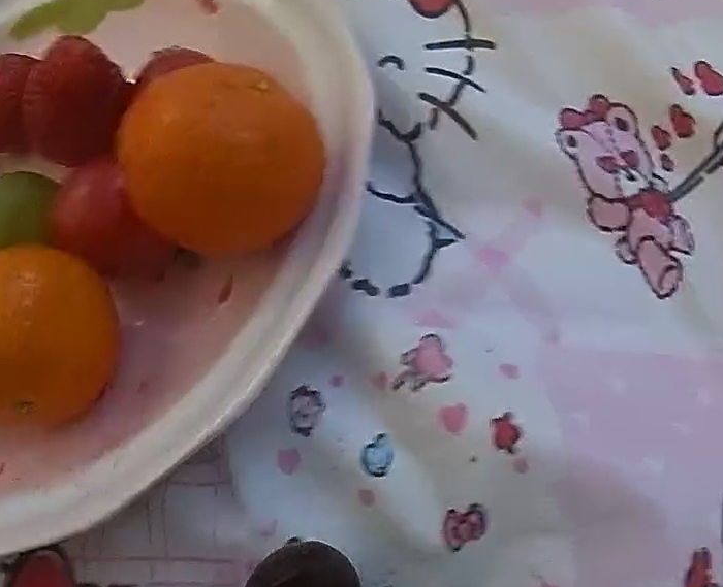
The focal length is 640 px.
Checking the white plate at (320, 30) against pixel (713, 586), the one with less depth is pixel (713, 586).
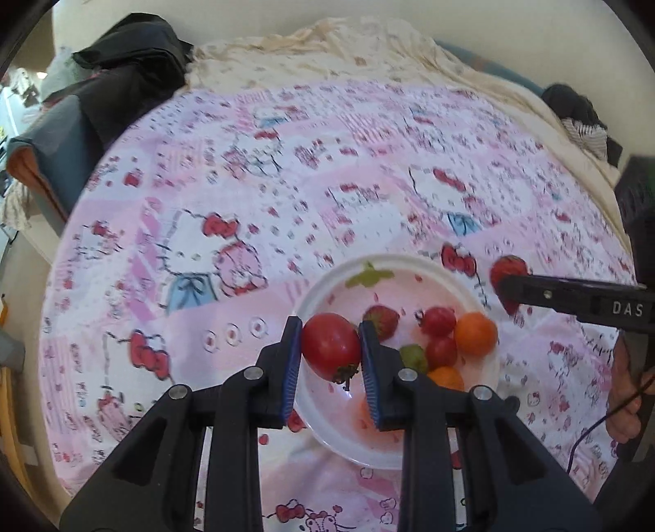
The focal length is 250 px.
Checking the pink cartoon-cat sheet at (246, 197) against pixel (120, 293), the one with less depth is pixel (120, 293).
